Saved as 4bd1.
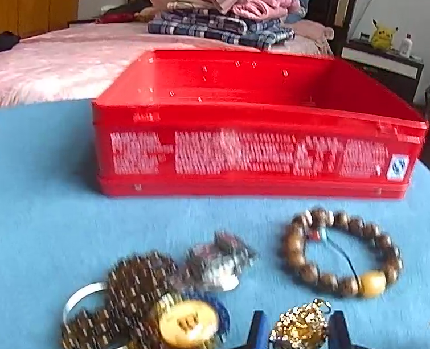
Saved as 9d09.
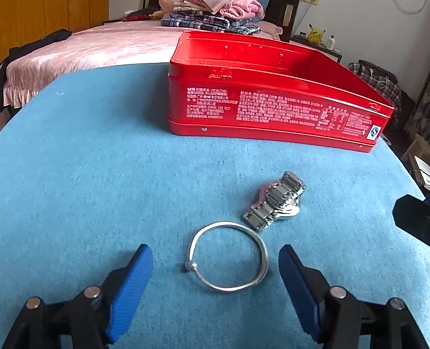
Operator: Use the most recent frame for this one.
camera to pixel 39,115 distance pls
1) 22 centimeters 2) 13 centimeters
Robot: 1
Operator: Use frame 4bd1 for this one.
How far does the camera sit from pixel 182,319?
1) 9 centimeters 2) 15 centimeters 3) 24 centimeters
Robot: 2
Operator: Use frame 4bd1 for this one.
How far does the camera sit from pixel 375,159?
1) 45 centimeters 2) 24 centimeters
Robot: 2
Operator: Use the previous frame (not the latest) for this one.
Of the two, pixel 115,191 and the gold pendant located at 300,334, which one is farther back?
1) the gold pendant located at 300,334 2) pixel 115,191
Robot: 2
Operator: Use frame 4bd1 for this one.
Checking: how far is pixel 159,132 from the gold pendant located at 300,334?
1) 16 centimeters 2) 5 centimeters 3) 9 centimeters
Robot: 1
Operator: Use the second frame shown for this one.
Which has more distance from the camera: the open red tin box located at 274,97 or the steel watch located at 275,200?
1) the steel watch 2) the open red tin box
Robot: 2
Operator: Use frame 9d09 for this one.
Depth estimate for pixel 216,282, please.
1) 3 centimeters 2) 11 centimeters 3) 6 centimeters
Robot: 2
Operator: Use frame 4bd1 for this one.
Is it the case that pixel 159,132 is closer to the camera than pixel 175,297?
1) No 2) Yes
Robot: 1
